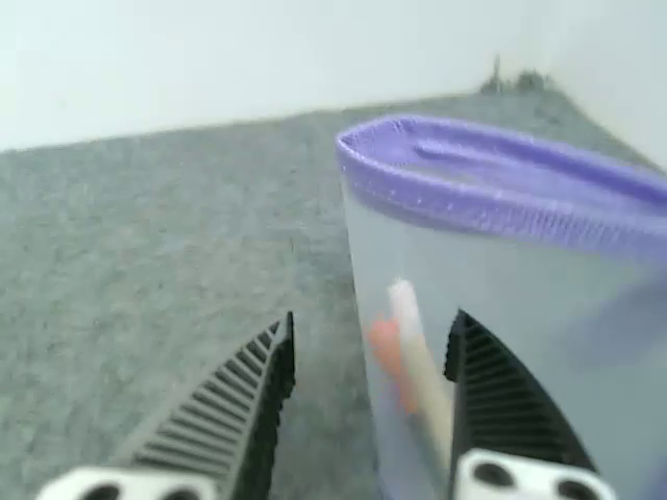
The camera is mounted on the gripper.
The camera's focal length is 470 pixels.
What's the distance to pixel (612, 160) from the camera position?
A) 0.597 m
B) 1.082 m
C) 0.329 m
A
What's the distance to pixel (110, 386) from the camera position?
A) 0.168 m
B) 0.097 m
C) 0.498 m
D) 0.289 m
D
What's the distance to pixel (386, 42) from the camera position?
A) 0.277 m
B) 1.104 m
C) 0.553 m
C
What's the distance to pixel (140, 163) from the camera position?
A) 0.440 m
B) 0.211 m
A
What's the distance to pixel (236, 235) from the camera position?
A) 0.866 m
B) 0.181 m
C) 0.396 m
C
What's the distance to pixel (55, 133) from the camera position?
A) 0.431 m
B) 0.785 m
A
